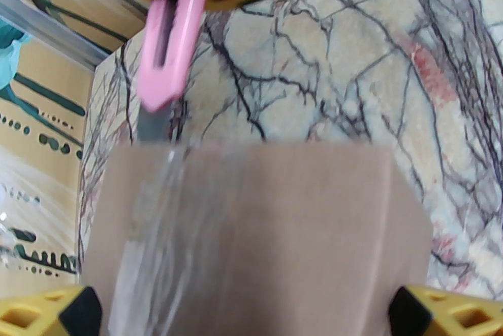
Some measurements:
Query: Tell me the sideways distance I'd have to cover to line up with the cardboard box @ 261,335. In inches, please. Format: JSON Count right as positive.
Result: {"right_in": 0.4}
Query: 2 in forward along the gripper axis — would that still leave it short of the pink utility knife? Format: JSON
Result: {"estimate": true}
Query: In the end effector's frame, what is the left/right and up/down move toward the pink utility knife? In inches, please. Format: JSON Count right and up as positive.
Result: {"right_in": -0.9, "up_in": 2.6}
